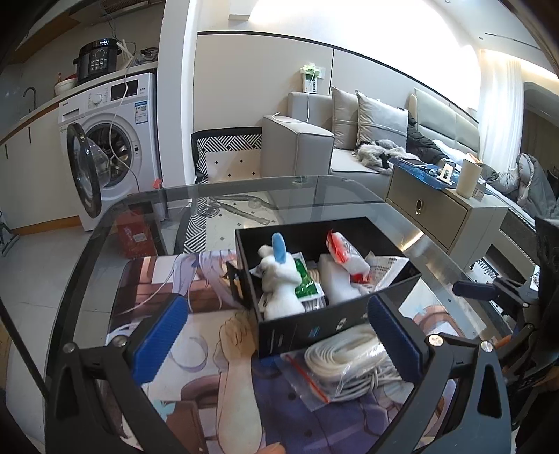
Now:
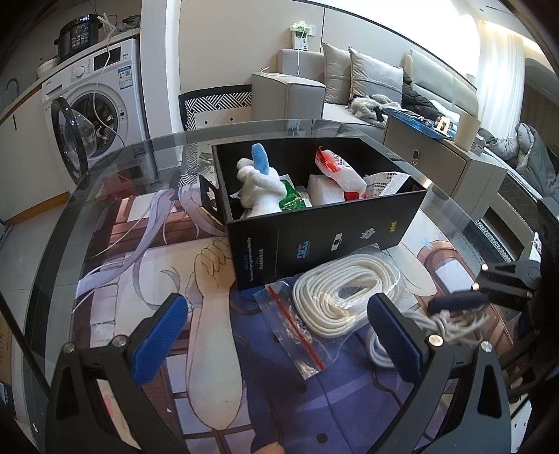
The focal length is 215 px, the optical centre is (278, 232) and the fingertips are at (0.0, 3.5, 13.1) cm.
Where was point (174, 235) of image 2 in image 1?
[199, 304]
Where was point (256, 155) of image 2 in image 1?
[276, 245]
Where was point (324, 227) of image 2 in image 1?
[331, 316]
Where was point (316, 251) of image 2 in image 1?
[324, 332]
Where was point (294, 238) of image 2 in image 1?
[307, 325]
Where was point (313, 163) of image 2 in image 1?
[324, 245]
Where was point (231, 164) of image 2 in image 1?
[253, 248]
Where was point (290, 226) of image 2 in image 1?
[306, 320]
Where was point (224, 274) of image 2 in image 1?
[246, 344]
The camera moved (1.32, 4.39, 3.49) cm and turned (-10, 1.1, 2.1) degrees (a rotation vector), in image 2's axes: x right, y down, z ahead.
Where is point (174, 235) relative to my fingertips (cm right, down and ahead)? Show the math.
Same point in image 1: (199, 304)
Lens distortion: too large to triangulate
Depth by eye ≈ 20.6 cm
Right of the camera ≈ -10.8 cm
Down from the camera ≈ 0.3 cm
From the fingertips = (right, down, depth) - fingertips = (-10.8, 0.3, 20.6) - (0.0, 3.5, 13.1) = (-10.8, -3.2, 7.5) cm
Between the fingers? no
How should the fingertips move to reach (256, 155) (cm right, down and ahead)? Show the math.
Same point in image 1: (276, 245)
Lens distortion: too large to triangulate
Depth by eye ≈ 18.3 cm
Right of the camera ≈ -1.9 cm
Down from the camera ≈ -6.9 cm
From the fingertips = (right, down, depth) - fingertips = (-1.9, -6.9, 18.3) - (0.0, 3.5, 13.1) = (-1.9, -10.4, 5.2) cm
Between the fingers? no
